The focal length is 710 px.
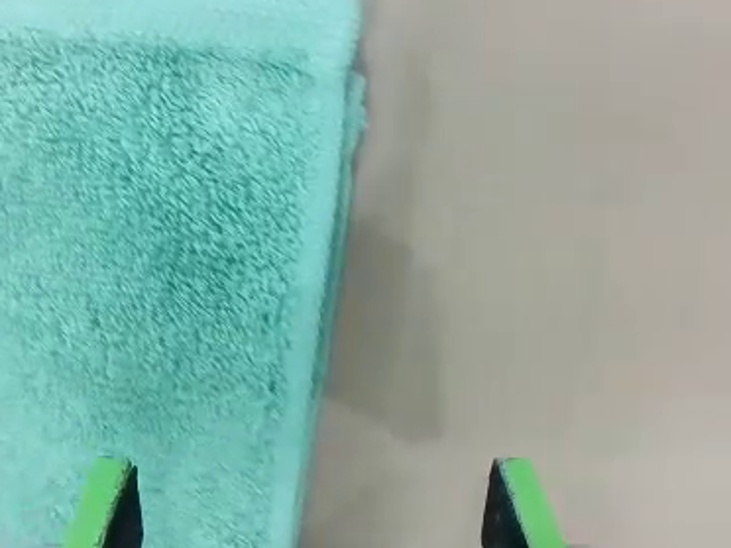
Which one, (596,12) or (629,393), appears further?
(629,393)

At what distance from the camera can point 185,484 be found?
0.559 ft

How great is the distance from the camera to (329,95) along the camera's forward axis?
0.478ft

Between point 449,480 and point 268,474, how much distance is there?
45mm

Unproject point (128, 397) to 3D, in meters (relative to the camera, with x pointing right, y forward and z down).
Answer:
(-0.057, 0.164, 0.030)

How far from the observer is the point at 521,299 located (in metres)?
0.161

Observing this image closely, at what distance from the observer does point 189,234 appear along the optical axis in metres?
0.155

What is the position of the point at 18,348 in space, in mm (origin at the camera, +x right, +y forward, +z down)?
(-85, 160, 19)

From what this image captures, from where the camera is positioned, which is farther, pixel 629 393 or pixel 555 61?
pixel 629 393

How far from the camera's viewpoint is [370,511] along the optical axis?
176mm

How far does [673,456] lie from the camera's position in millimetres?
175

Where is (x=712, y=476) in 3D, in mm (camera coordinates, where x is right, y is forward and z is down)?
(97, 177, 56)

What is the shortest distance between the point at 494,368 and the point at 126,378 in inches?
3.44

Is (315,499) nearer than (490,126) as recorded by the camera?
No

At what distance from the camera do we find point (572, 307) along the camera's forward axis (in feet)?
0.532

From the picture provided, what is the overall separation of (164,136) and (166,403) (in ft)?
0.208

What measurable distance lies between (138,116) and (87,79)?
15 millimetres

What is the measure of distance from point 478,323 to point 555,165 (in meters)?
0.040

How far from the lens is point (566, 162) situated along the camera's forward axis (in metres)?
0.153

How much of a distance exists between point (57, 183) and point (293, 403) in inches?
2.94

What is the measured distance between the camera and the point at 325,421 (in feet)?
0.549
